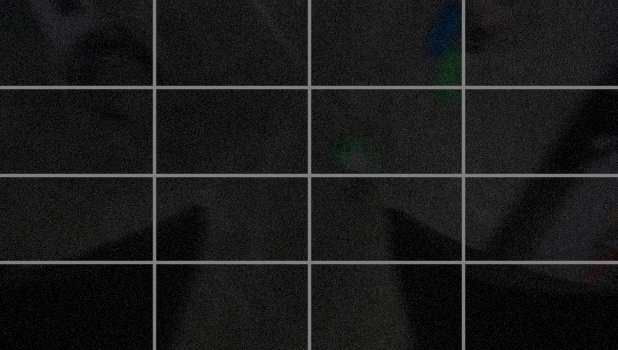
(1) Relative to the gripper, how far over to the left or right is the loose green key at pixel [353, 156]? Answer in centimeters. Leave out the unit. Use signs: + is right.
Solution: +4.0
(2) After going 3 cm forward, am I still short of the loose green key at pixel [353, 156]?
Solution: Yes.
